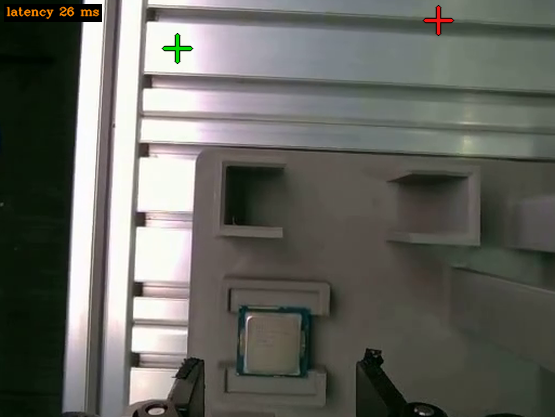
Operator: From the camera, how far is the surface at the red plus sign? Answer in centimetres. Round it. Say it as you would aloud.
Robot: twenty-six centimetres
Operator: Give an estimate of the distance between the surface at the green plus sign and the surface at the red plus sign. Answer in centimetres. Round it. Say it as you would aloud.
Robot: fifteen centimetres
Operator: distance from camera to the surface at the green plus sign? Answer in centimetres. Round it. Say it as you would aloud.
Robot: twenty-five centimetres
